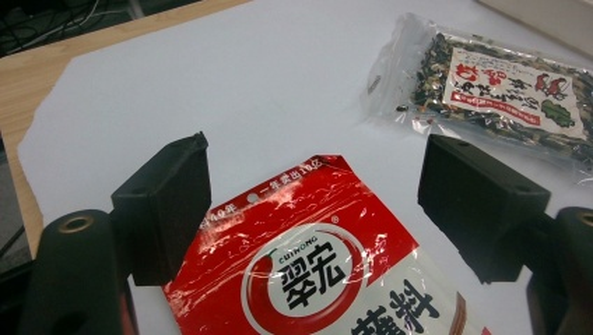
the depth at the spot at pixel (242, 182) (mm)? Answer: 239 millimeters
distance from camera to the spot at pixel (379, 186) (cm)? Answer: 24.1 centimeters
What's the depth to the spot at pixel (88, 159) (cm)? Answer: 24.7 centimeters
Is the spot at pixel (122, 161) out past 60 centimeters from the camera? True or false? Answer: false
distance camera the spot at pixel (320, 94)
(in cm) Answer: 30.3 centimeters
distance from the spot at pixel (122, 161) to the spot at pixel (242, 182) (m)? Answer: 0.102 meters
